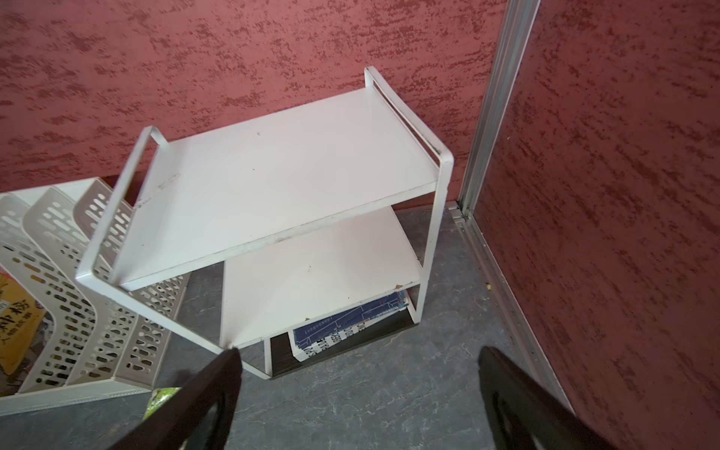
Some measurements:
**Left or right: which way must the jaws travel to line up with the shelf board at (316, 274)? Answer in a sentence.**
Aligning the TCP with the shelf board at (316, 274) requires a shift to the left.

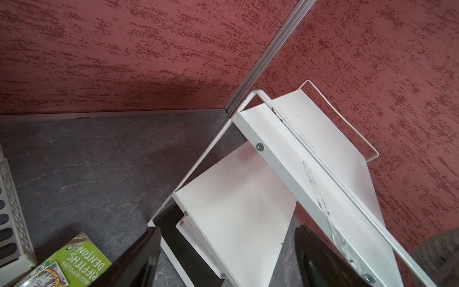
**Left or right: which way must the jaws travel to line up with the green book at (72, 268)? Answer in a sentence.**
Aligning the TCP with the green book at (72, 268) requires a shift to the left.

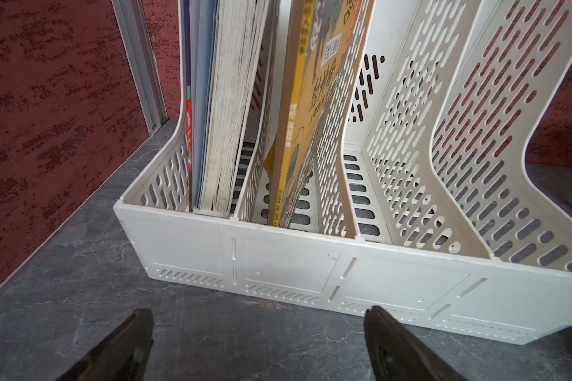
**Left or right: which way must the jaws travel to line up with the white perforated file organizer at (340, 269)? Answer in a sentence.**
Aligning the TCP with the white perforated file organizer at (340, 269) requires a shift to the right.

